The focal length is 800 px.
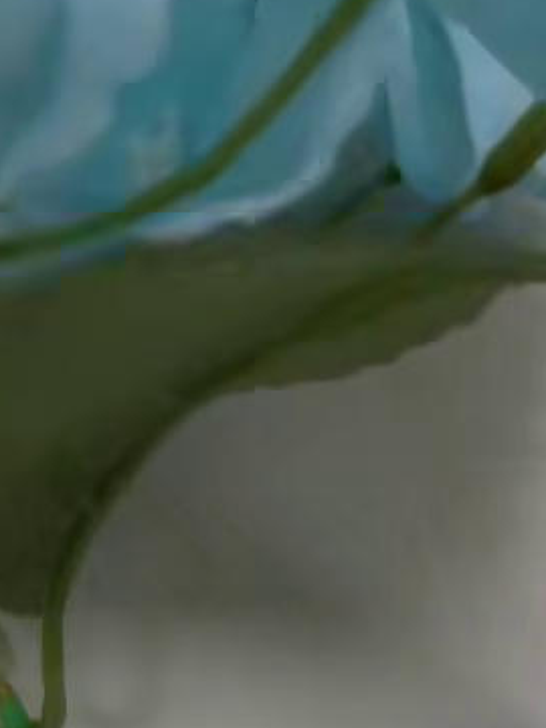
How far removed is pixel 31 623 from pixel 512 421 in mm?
65

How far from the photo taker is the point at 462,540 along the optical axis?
98 millimetres

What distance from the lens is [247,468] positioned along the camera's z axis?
0.318ft

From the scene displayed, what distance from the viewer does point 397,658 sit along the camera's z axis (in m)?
0.099

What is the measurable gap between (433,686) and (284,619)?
0.021m

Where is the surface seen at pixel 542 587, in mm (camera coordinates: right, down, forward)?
(34, 28, 99)

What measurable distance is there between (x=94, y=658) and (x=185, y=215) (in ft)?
0.185

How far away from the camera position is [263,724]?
0.099 metres

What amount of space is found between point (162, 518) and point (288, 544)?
0.052 ft

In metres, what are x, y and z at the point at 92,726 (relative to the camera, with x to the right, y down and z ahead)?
(-0.024, 0.048, 0.099)

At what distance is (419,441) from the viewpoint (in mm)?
97

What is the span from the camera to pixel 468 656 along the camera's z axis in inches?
3.92

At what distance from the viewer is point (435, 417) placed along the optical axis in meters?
0.097

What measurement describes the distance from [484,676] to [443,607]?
0.036ft

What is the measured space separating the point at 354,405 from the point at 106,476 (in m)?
0.032

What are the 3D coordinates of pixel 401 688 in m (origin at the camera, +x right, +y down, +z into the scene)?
(0.017, 0.042, 0.100)

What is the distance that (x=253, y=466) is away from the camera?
0.097 meters

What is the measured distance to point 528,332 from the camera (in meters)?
0.097
